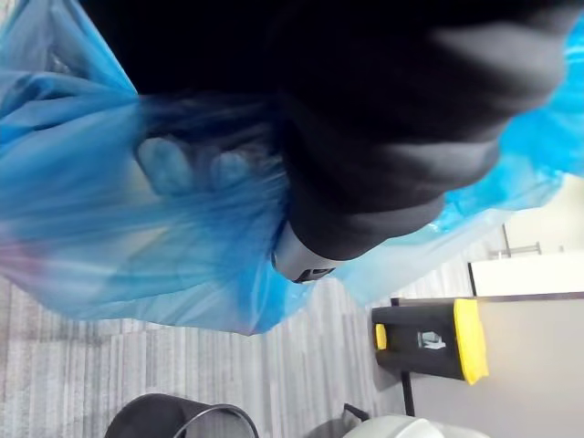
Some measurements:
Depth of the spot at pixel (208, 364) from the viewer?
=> 773 millimetres or so.
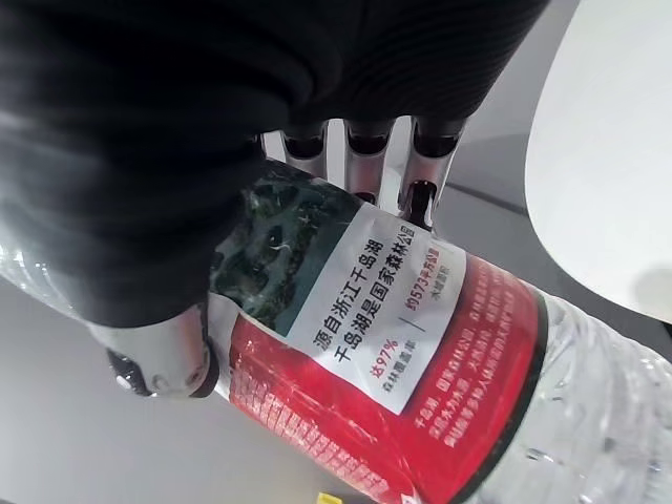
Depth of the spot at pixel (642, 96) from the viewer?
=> 251 millimetres or so.
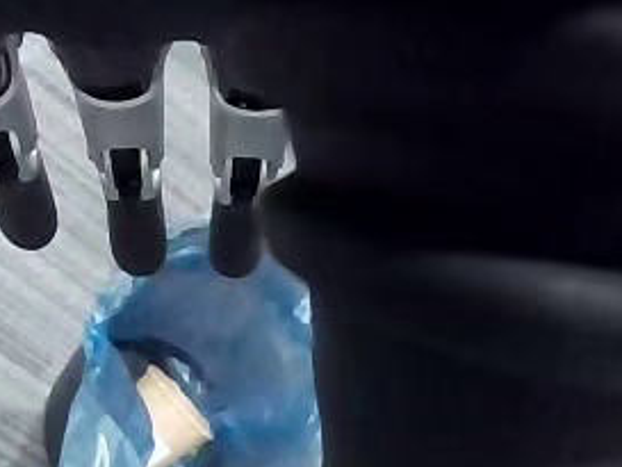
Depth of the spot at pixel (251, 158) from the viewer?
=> 141 millimetres or so.
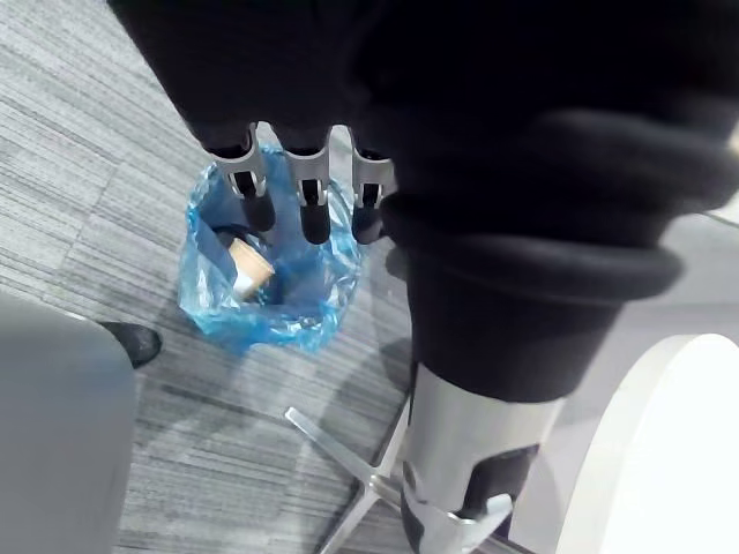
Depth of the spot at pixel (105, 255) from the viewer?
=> 510 millimetres or so.
